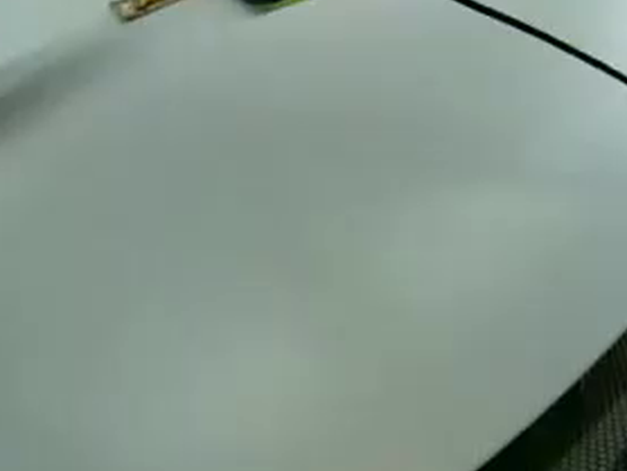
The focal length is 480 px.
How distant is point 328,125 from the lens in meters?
0.212

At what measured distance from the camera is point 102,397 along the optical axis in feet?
0.467

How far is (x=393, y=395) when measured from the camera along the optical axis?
135 millimetres

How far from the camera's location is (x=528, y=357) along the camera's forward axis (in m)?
0.137

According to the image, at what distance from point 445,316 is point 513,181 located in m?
0.071

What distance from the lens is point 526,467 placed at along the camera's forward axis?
118 mm

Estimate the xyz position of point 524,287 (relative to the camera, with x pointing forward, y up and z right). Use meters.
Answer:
(0.152, -0.017, 0.072)

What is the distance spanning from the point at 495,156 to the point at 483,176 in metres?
0.014

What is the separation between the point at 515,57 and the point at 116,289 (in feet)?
0.769

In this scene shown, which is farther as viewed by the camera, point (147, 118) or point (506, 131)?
point (147, 118)

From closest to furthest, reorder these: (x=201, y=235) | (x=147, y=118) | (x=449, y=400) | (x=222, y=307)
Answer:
1. (x=449, y=400)
2. (x=222, y=307)
3. (x=201, y=235)
4. (x=147, y=118)

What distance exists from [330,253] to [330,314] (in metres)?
0.024

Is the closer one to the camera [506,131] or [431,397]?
[431,397]

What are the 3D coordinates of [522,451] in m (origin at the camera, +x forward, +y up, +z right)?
(0.121, -0.063, 0.061)

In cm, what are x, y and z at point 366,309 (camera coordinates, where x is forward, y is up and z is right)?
(15.3, -2.4, 1.7)

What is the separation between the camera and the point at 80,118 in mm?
243

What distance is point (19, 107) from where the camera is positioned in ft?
0.878

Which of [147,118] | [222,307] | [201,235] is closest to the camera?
[222,307]

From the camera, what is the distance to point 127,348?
0.153 metres

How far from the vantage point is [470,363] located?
138 millimetres

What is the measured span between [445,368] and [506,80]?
16.4cm

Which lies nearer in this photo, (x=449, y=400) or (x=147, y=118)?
(x=449, y=400)

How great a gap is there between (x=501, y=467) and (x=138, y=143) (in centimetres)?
20.6
